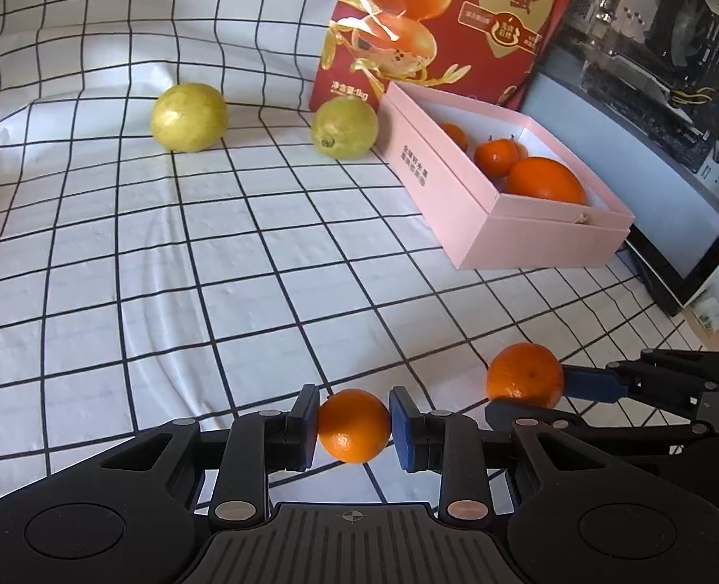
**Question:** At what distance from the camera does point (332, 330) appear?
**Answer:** Roughly 21.2 cm from the viewpoint.

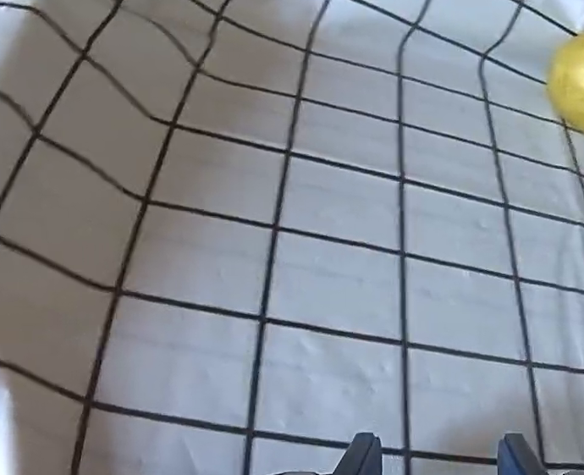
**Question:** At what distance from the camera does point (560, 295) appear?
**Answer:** Roughly 23.2 cm from the viewpoint.

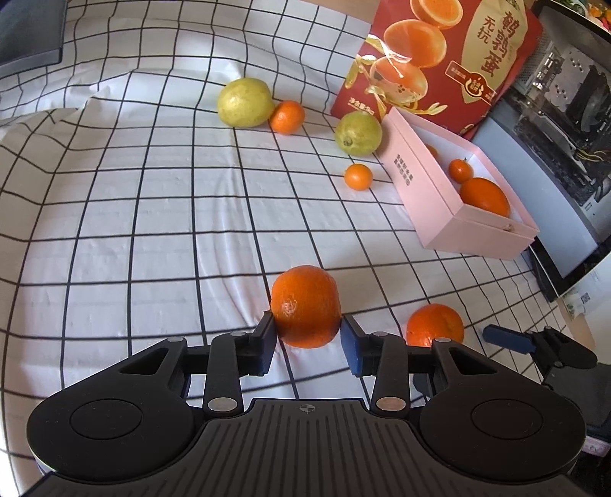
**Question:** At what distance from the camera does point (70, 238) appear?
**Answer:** Roughly 15.9 cm from the viewpoint.

